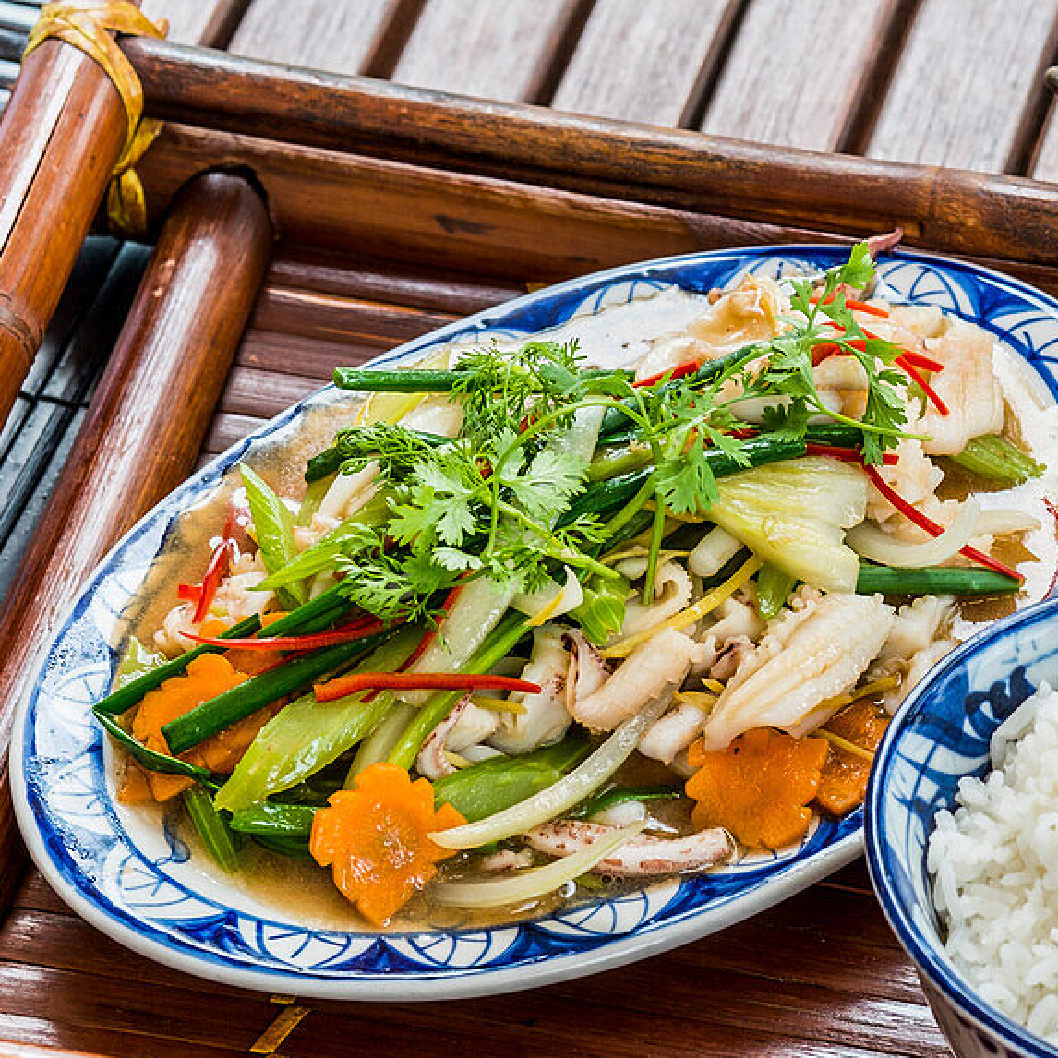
Held next to each other, which is bigger, the cilantro sprig at x=547, y=458 or the stir-fried squid at x=591, y=597? stir-fried squid
is the cilantro sprig at x=547, y=458 over 20 mm wide
(yes/no) yes
The cilantro sprig at x=547, y=458 is how far from the camera in millimetres? Just the number. 519
